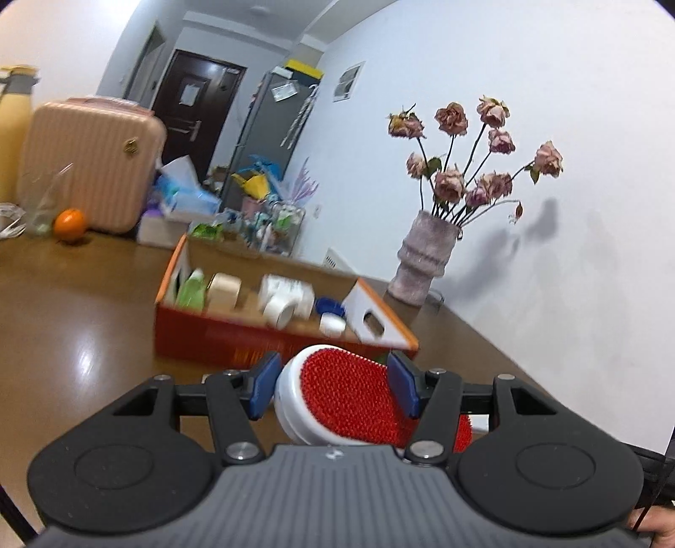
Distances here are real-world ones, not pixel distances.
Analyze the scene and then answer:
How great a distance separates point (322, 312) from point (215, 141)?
4.45 m

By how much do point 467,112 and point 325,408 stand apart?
121.9 cm

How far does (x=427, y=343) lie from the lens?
2.010 ft

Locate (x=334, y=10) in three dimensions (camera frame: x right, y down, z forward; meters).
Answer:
(-0.019, -2.569, 2.165)

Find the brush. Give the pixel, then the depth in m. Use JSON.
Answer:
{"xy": [350, 396], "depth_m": 0.122}

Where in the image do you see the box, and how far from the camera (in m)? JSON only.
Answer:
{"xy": [261, 341], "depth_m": 0.315}

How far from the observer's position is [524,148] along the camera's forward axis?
2.495ft

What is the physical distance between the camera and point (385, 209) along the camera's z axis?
1.39 metres

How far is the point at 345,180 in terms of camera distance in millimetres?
1811

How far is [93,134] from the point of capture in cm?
38.8

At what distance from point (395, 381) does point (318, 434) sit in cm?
4.1

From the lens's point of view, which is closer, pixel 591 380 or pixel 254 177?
pixel 591 380

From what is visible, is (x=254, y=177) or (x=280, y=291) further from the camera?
(x=254, y=177)

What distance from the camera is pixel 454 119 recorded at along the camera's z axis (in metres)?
0.55

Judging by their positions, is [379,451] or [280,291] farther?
[280,291]

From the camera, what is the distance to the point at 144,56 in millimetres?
2516

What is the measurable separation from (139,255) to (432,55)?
5.102 feet

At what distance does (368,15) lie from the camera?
6.812 ft

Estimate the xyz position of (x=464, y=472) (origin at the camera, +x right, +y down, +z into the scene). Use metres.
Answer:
(0.025, 0.038, 0.050)
